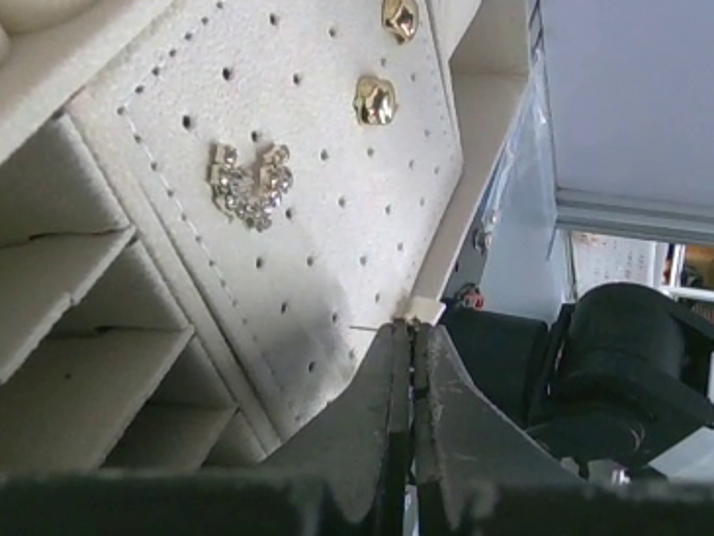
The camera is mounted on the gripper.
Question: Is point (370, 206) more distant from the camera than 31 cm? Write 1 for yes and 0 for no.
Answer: 0

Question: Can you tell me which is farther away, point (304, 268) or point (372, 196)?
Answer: Point (372, 196)

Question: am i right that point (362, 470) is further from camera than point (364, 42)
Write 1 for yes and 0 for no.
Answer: 0

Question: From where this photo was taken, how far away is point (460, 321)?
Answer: ~42.9 cm

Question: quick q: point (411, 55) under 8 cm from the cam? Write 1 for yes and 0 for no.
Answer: 0

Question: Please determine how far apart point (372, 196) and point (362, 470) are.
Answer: ~9.5 cm

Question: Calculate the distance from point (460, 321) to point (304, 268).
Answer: ~29.7 cm

